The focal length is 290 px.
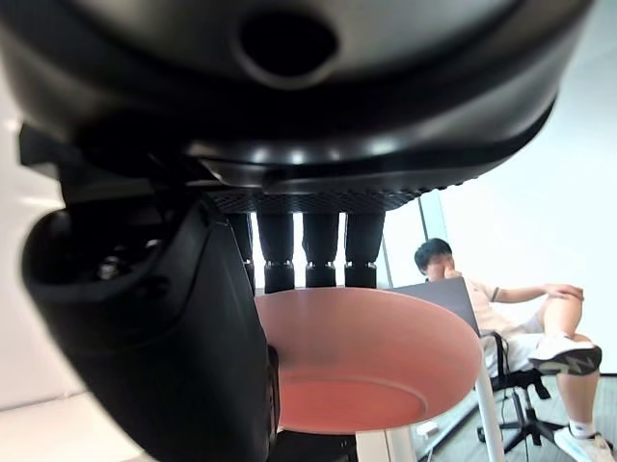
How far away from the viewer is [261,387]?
7.7 cm

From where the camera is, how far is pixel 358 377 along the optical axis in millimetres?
107

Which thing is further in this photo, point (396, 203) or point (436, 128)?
point (396, 203)

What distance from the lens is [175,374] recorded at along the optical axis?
2.17 inches

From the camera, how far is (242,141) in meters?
0.05

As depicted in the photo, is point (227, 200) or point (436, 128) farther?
point (227, 200)

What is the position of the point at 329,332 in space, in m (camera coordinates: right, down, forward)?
(0.008, 0.035, 0.109)

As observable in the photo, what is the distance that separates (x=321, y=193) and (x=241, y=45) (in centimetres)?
3.8

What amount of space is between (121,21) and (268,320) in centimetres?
9.3

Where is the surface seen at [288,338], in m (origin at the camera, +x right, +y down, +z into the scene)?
(-0.007, 0.037, 0.108)

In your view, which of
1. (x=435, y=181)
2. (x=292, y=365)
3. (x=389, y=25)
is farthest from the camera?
(x=292, y=365)

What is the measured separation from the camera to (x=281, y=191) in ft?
0.21

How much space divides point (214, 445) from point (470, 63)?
0.09 meters

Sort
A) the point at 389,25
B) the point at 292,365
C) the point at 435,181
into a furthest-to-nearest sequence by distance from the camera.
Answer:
the point at 292,365, the point at 435,181, the point at 389,25

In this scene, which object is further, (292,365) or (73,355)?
(292,365)

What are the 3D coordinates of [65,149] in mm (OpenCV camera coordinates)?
(-43, -16, 51)

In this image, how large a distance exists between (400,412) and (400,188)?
0.408ft

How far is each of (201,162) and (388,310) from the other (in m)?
0.09

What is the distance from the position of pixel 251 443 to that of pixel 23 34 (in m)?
0.09

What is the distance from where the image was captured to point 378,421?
0.508 feet

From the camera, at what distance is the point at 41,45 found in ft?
0.13

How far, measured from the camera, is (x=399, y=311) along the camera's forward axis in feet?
0.37

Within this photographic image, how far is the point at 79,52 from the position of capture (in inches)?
1.66
